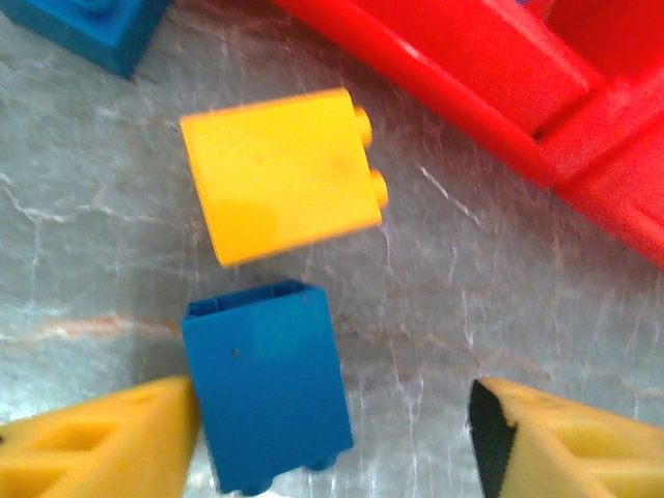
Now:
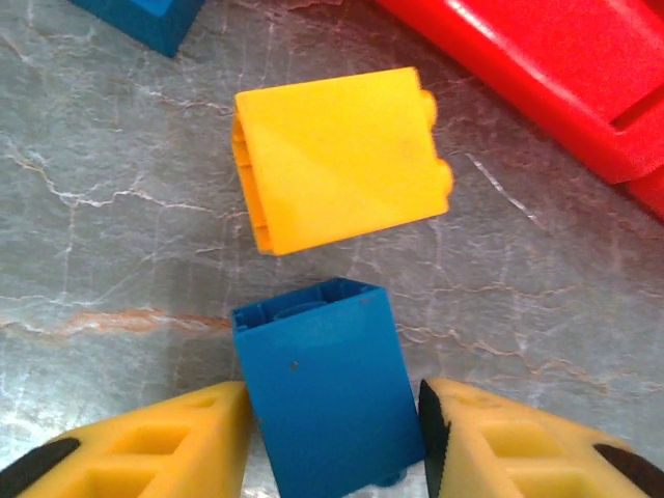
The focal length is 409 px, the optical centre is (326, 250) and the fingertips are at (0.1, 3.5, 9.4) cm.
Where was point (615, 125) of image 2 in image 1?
[536, 136]
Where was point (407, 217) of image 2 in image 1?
[345, 224]
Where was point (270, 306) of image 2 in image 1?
[223, 302]
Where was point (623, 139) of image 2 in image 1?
[544, 148]
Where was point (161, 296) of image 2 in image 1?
[125, 302]
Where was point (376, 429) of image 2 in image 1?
[315, 418]
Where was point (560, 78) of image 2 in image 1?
[483, 95]
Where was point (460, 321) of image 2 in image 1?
[410, 317]
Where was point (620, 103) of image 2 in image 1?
[539, 117]
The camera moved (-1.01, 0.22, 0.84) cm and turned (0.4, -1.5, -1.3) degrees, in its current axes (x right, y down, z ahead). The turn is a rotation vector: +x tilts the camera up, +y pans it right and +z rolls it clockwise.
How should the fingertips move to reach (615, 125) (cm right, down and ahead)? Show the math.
Match in image 1: (536, 136)
Lens distortion: small
Without the rotation = (536, 136) rotated by (-0.4, 1.5, 1.3) degrees = (552, 142)
Disparity in x = 552 - 615 = -63 px
Pixels from centre = 552 - 326 = 226 px
Depth = (focal length * move right - pixels from centre * move ahead) / disparity = (409 * (-1.01) - 226 * 0.84) / (-63) = (-413.09 - 189.84) / (-63) = -602.93 / (-63) = 9.6 cm
Right of the camera = (x - centre x) * depth / focal length = (615 - 326) * 9.6 / 409 = 6.8 cm
Down from the camera = (y - centre y) * depth / focal length = (125 - 250) * 9.6 / 409 = -2.9 cm
Offset = (right, down, depth) - fingertips = (6.8, -2.9, 9.6) - (0.1, 3.5, 9.4) = (6.7, -6.4, 0.2) cm
Is that point where the fingertips would close? no
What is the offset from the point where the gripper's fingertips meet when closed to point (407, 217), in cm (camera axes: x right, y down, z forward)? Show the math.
Match in image 1: (345, 224)
Lens distortion: small
Without the rotation = (345, 224) rotated by (-0.4, 1.5, 1.3) degrees = (356, 227)
Disparity in x = 356 - 407 = -51 px
Pixels from centre = 356 - 326 = 30 px
Depth = (focal length * move right - pixels from centre * move ahead) / disparity = (409 * (-1.01) - 30 * 0.84) / (-51) = (-413.09 - 25.2) / (-51) = -438.29 / (-51) = 8.6 cm
Right of the camera = (x - centre x) * depth / focal length = (407 - 326) * 8.6 / 409 = 1.7 cm
Down from the camera = (y - centre y) * depth / focal length = (217 - 250) * 8.6 / 409 = -0.7 cm
Offset = (right, down, depth) - fingertips = (1.7, -0.7, 8.6) - (0.1, 3.5, 9.4) = (1.6, -4.2, -0.8) cm
Is that point where the fingertips would close? no
